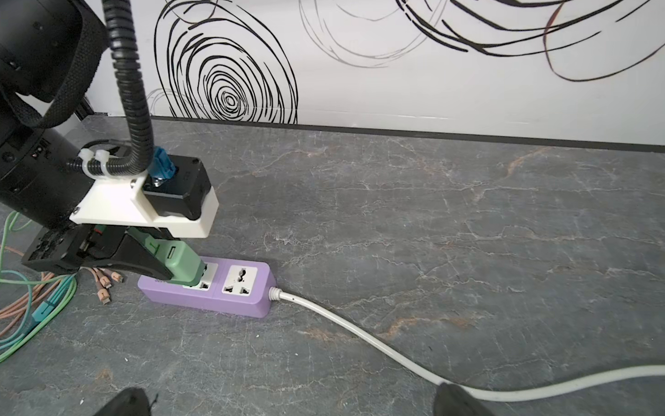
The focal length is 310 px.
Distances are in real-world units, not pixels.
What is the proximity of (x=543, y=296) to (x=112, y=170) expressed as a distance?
1.261 feet

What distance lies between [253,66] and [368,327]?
0.465 meters

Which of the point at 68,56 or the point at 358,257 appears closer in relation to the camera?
the point at 68,56

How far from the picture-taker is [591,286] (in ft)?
1.089

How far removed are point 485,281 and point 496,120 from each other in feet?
0.871

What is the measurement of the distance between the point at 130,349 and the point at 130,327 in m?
0.026

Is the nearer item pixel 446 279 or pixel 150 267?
pixel 150 267

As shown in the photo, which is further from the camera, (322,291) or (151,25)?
(151,25)

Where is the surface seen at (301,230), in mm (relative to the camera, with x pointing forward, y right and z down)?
(404, -44, 28)

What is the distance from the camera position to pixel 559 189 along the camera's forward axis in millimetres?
413

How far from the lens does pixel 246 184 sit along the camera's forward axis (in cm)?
47.2

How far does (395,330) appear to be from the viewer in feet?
1.027

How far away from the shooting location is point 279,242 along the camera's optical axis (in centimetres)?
39.2

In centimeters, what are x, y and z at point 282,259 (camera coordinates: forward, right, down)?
(37.6, -6.4, 6.1)

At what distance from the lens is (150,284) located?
327mm

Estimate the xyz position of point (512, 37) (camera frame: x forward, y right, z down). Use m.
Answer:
(0.434, 0.222, -0.200)

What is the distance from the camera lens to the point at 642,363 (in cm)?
28.7

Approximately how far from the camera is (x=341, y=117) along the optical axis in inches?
22.38

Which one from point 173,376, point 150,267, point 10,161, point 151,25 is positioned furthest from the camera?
point 151,25

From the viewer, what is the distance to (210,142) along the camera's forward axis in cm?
55.5

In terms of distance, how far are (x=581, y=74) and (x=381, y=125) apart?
0.839ft

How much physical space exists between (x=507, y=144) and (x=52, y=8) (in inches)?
20.04

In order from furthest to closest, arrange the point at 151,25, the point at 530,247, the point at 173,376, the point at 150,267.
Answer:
the point at 151,25
the point at 530,247
the point at 173,376
the point at 150,267
